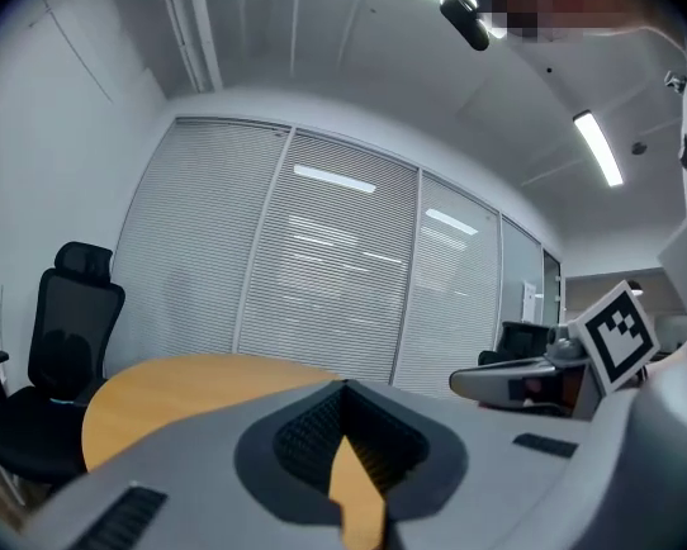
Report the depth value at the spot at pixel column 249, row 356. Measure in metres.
The depth is 0.924 metres.
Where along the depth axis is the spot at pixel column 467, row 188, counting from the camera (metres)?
Looks like 1.450 metres.
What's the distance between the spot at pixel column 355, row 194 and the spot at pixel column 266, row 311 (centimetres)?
Somewhere around 91.1 centimetres.
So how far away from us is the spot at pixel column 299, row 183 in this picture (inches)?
The spot at pixel column 299, row 183 sits about 44.5 inches away.
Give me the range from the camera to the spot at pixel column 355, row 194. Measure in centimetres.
That's 121.4 centimetres.
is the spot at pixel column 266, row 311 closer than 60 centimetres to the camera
no
